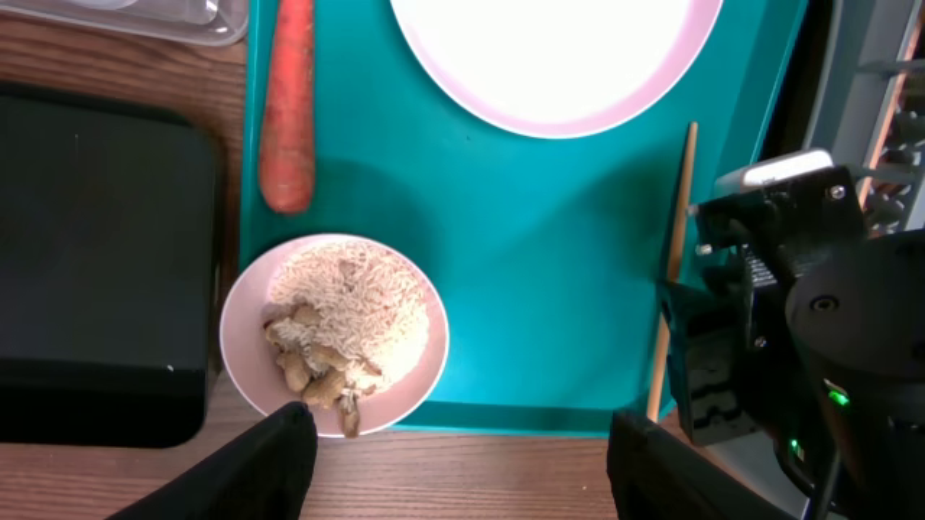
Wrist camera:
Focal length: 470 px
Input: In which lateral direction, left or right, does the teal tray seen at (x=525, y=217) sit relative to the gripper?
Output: right
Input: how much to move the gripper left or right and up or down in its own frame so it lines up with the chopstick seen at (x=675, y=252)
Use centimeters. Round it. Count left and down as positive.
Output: [-14, 6]
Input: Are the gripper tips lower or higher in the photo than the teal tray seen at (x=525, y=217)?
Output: lower
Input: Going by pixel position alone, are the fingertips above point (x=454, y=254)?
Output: no
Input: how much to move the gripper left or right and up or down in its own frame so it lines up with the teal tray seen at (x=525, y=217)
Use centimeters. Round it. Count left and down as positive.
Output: [-4, 3]
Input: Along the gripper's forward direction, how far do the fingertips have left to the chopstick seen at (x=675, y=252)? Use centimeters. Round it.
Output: 21
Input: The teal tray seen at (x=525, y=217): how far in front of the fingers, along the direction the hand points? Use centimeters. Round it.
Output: 21
